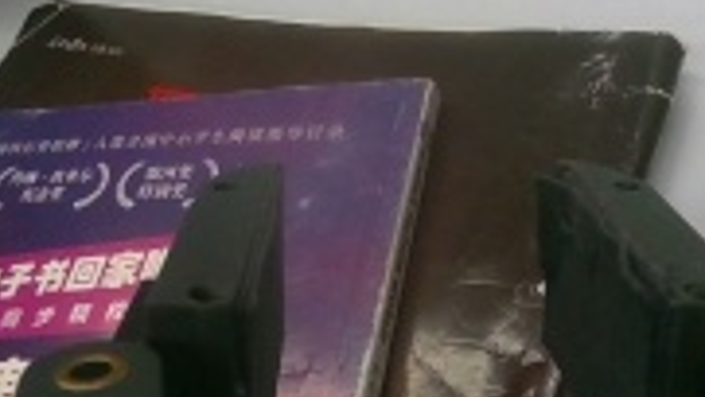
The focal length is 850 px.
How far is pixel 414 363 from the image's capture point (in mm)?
165

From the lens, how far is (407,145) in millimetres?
185

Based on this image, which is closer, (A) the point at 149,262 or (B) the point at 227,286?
(B) the point at 227,286

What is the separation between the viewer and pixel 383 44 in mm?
218

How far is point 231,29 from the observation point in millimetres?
244

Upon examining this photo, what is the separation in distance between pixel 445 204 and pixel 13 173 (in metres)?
0.118

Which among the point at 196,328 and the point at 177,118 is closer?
the point at 196,328

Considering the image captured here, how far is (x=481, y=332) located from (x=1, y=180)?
0.449 ft

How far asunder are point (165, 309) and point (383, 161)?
0.116 meters

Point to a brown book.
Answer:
(527, 289)

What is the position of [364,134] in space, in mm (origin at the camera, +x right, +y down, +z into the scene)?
(3, -15, 191)

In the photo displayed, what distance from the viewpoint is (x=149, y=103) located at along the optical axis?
0.222 m

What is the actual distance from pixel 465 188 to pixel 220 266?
0.367ft

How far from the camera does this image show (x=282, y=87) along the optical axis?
222mm

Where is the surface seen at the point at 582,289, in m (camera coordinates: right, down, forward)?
(0.024, 0.010, 0.090)

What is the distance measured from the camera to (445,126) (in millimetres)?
196

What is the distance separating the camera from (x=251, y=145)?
0.201 meters

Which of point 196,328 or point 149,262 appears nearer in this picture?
point 196,328
